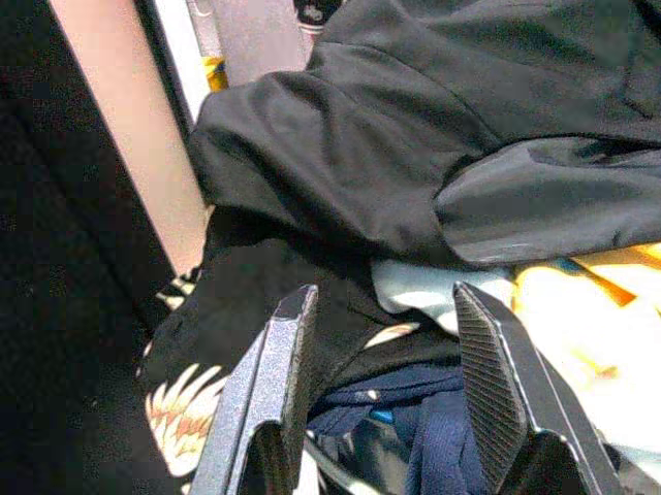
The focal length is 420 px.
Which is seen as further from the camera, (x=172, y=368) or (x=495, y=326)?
(x=172, y=368)

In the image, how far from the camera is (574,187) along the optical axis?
0.197 m

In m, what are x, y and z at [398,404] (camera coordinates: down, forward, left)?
(0.071, 0.188, -0.027)

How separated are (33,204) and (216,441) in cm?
36.0

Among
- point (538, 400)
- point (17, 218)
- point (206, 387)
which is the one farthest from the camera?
point (17, 218)

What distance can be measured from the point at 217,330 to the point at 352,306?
0.071 m

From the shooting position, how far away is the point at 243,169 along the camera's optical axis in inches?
8.79

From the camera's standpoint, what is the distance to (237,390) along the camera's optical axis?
0.073 metres

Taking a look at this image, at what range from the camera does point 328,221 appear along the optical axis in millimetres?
206

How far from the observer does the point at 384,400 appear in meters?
0.185

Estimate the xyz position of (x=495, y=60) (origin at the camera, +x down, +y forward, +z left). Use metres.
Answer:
(-0.104, 0.234, -0.088)

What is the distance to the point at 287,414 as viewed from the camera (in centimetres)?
7.0

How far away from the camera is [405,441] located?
184mm

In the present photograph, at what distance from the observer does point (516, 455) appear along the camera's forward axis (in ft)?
0.224

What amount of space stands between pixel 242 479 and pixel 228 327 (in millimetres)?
158

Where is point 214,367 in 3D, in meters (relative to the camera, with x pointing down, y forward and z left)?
(0.059, 0.202, 0.059)

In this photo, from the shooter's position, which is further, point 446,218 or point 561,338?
point 446,218

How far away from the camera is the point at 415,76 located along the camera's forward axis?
232 mm

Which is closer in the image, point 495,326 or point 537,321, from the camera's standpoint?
point 495,326

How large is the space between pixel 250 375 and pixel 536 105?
217 millimetres

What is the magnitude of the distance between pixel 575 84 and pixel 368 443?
0.219 meters

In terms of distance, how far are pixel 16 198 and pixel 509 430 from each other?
378 mm

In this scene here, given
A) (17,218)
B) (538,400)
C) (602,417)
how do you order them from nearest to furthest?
(538,400) < (602,417) < (17,218)
